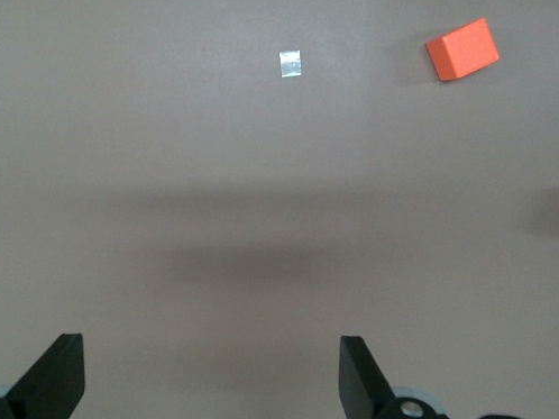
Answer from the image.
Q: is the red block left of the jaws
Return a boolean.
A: false
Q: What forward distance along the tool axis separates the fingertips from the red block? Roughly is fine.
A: 13 inches
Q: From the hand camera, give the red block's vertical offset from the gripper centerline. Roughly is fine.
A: 7 inches up
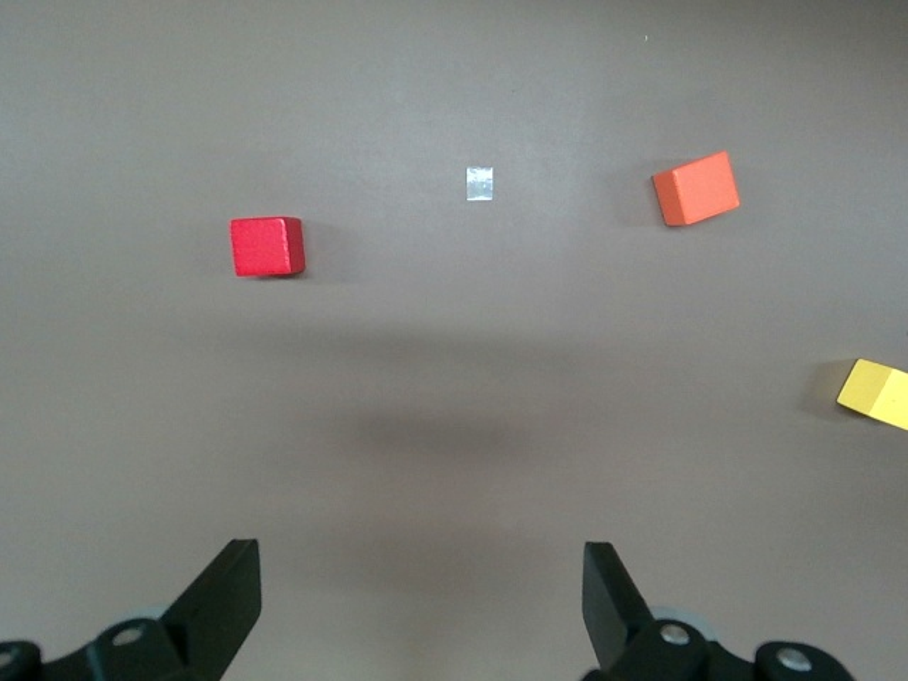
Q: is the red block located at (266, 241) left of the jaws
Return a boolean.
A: true
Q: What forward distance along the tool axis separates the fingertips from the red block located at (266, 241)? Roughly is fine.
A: 13 inches
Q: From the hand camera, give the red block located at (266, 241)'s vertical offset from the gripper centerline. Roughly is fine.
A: 5 inches up
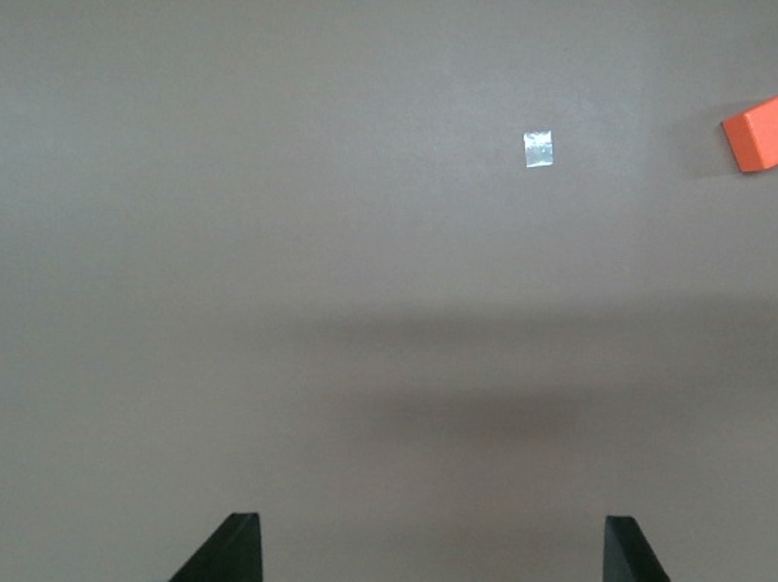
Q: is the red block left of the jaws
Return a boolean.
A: false
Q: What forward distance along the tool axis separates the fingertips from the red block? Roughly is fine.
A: 12 inches
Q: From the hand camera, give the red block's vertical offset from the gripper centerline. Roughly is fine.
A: 7 inches up
